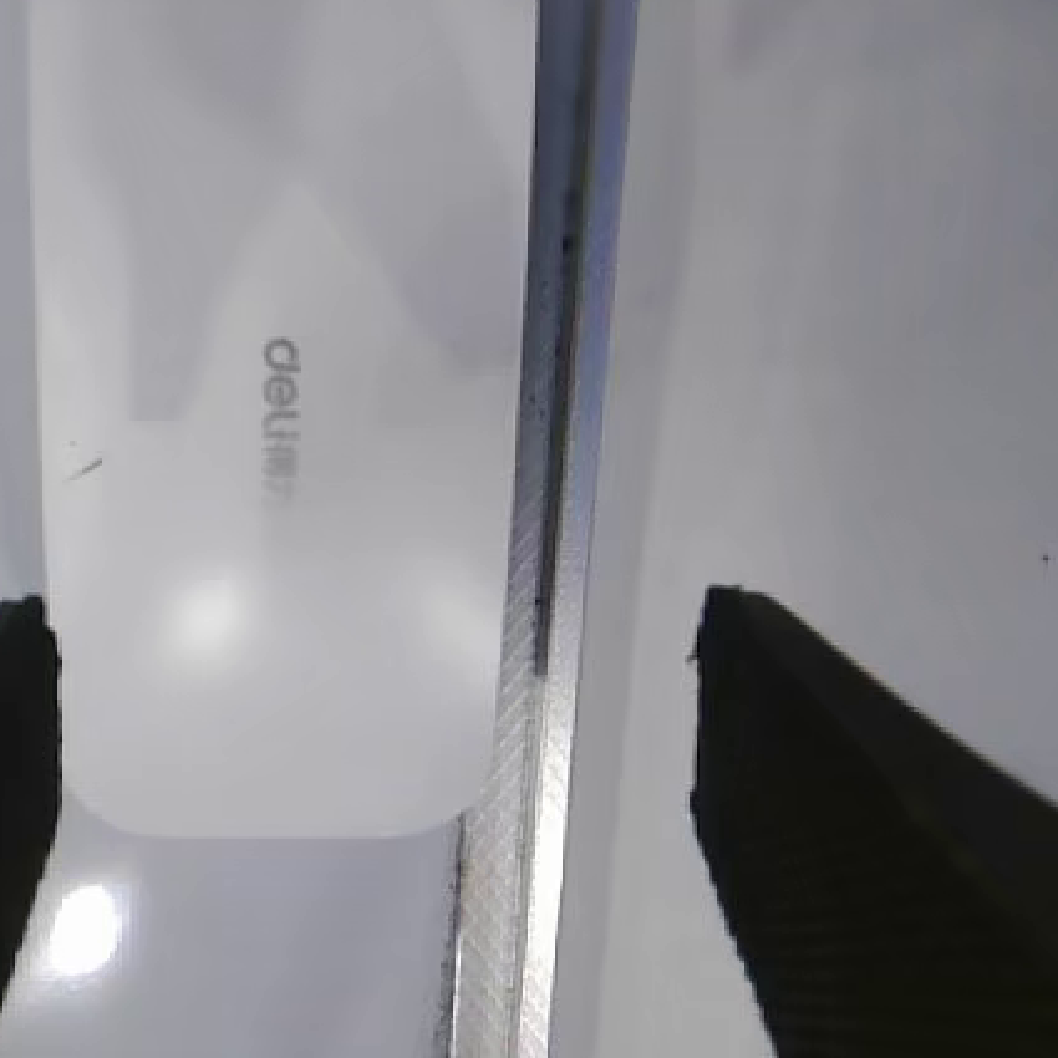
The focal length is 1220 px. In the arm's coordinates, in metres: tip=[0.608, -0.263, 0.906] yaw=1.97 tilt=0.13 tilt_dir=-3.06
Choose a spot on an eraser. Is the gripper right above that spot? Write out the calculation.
Eraser: pixel (282, 362)
Spot straight below the gripper: (351, 473)
Gap right in the image ≈ -0.009 m
Gap up in the image ≈ 0.017 m
Image right, in the arm's axes = (cos(yaw), sin(yaw)) = (cos(1.97), sin(1.97)) = (-0.389, 0.921)
Image up, in the arm's axes = (-sin(yaw), cos(yaw)) = (-0.921, -0.389)
Move = gap right * image right + gap up * image up = -0.009 * (-0.389, 0.921) + 0.017 * (-0.921, -0.389) = (-0.012, -0.015) m
New position = tip + move = (0.608, -0.263) + (-0.012, -0.015) = (0.596, -0.278) m
Length of the move = sqrt((-0.012)^2 + (-0.015)^2) = 0.019 m
Lined up (within 0.02 m)? 0.019 < 0.02, so yes
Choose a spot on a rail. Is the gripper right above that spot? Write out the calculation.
Rail: pixel (568, 362)
Spot straight below the gripper: (351, 473)
Gap right in the image ≈ 0.037 m
Gap up in the image ≈ 0.010 m
Image right, in the arm's axes = (cos(yaw), sin(yaw)) = (cos(1.97), sin(1.97)) = (-0.389, 0.921)
Image up, in the arm's axes = (-sin(yaw), cos(yaw)) = (-0.921, -0.389)
Move = gap right * image right + gap up * image up = 0.037 * (-0.389, 0.921) + 0.010 * (-0.921, -0.389) = (-0.024, 0.030) m
New position = tip + move = (0.608, -0.263) + (-0.024, 0.030) = (0.584, -0.233) m
Length of the move = sqrt((-0.024)^2 + 0.030^2) = 0.038 m
Lined up (within 0.02 m)? 0.038 >= 0.02, so no
